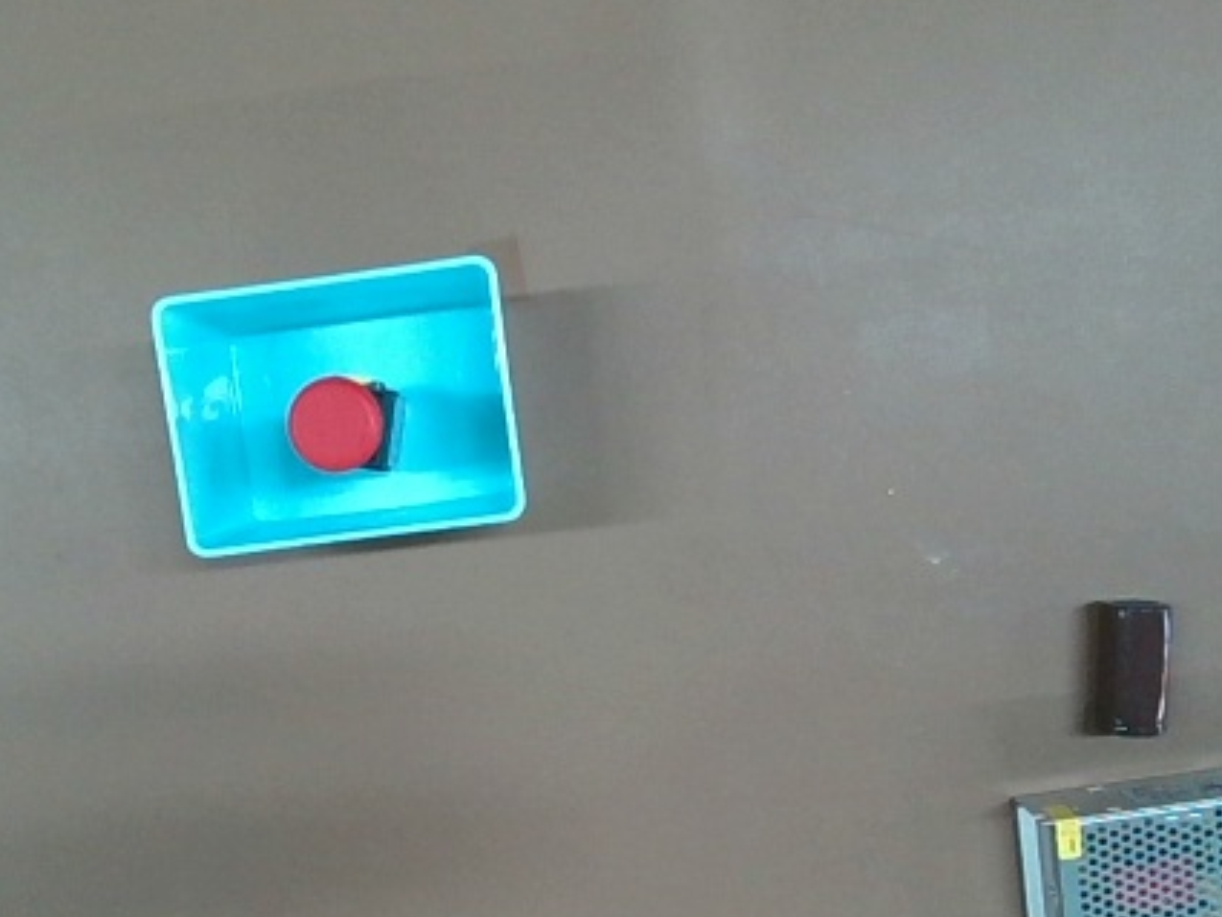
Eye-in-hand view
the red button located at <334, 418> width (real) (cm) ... 3.8
